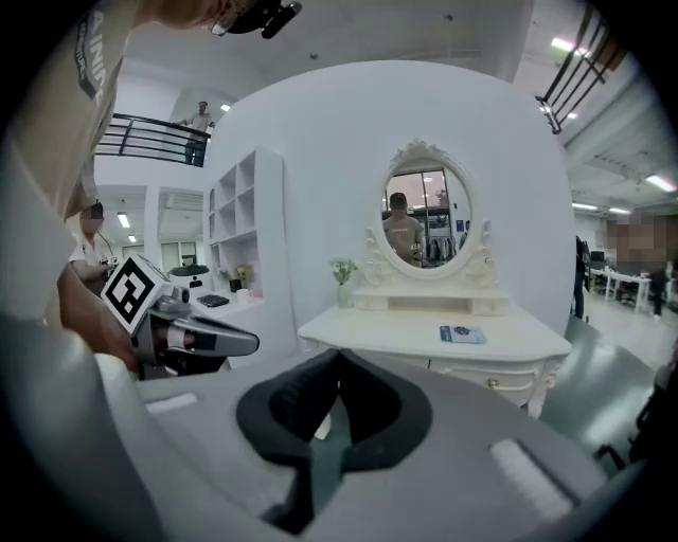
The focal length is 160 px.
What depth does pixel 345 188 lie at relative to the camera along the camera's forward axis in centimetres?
93.0

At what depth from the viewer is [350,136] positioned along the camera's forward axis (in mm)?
869

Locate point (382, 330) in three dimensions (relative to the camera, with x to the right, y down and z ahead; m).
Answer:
(0.163, 0.235, 0.576)

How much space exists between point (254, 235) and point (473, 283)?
147.3cm

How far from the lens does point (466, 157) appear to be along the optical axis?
1.929ft

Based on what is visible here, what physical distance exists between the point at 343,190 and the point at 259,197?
1.959ft

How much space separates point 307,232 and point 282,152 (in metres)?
0.790

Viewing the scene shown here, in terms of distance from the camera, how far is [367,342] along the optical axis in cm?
50.5

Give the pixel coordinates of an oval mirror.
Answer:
(426, 217)

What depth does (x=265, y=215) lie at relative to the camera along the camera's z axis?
41.81 inches

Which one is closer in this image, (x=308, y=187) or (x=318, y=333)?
(x=318, y=333)

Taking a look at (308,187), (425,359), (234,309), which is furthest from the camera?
(308,187)

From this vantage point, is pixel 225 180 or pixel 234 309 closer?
pixel 234 309

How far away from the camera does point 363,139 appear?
0.831 metres

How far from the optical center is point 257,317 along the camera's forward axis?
1008 mm

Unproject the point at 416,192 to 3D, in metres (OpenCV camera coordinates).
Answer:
(0.411, -0.413, 0.764)

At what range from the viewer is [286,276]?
1240 millimetres

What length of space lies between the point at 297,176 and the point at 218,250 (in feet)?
3.507
